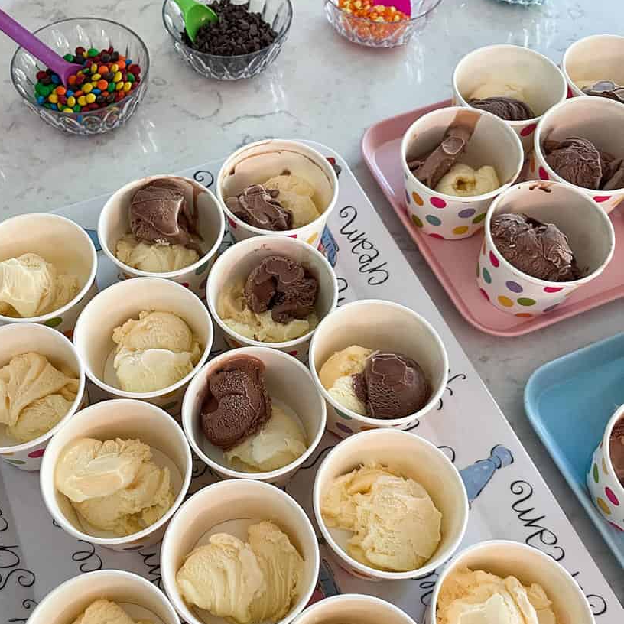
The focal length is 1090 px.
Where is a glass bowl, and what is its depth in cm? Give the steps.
Location: (67, 44)
Edges: (13, 82), (148, 61)
Span in pixels = sqrt((148 - 13)**2 + (82 - 61)**2) = 137 px
Real span ~ 10.5 cm
Depth = focal length * real span / span in pixels = 1090 * 10.5 / 137 = 83.5 cm
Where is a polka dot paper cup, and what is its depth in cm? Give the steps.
Location: (570, 222)
Edges: (492, 303), (589, 199)
Span in pixels = sqrt((589 - 492)**2 + (303 - 199)**2) = 142 px
Real span ~ 9.5 cm
Depth = focal length * real span / span in pixels = 1090 * 9.5 / 142 = 72.9 cm
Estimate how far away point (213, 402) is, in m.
0.667
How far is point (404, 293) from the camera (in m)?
0.736
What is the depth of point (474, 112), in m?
0.755
